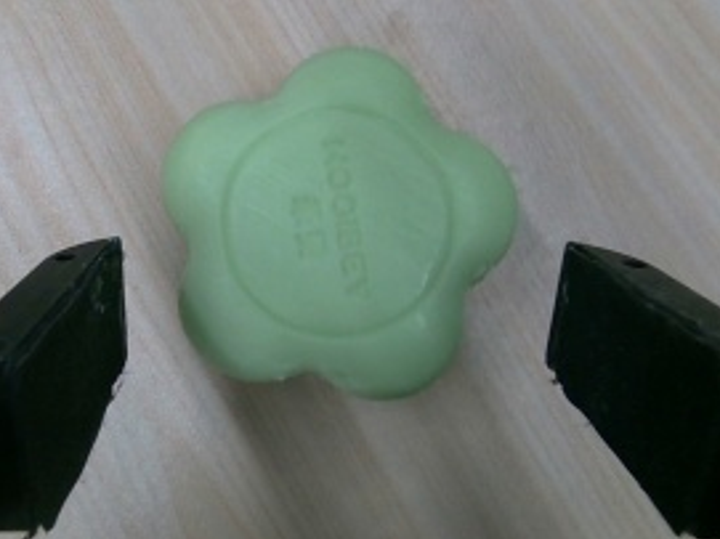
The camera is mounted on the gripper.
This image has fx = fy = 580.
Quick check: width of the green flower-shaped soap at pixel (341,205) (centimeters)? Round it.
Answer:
6 centimeters
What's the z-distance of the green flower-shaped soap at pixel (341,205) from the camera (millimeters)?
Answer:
99 millimeters
